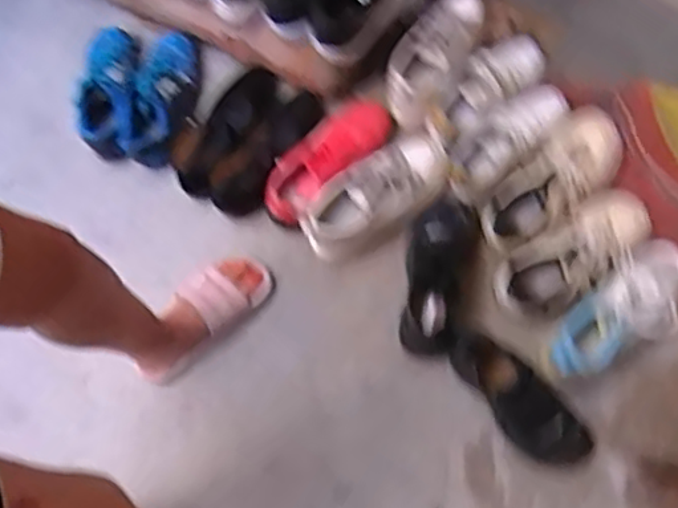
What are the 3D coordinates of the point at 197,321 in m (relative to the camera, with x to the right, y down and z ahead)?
(-0.203, 0.099, 1.117)

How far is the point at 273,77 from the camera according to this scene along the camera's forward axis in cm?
123.9

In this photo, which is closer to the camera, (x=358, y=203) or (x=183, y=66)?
(x=358, y=203)

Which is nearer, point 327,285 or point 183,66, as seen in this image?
point 327,285

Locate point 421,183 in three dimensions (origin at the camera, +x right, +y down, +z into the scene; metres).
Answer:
(0.127, -0.107, 1.134)

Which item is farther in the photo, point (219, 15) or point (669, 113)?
point (219, 15)

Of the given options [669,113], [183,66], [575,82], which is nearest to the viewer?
[669,113]

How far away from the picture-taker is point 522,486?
3.423 feet

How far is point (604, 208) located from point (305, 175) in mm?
448

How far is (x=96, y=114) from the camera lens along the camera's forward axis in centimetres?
124.6

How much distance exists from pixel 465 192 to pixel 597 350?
0.306 m

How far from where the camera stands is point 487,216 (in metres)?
1.099

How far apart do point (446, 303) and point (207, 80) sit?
0.553 m

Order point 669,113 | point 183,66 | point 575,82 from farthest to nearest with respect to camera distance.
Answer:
point 183,66
point 575,82
point 669,113

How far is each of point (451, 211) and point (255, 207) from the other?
30.5 centimetres

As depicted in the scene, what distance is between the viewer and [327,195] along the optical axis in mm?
1135

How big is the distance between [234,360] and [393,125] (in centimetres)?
44.3

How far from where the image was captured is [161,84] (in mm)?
1248

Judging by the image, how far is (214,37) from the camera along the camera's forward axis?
123.2cm

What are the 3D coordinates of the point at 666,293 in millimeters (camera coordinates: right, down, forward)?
(471, 57, 1018)

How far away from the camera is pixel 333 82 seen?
116.8 cm

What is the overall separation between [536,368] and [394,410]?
22.2 centimetres

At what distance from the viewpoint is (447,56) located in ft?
3.753
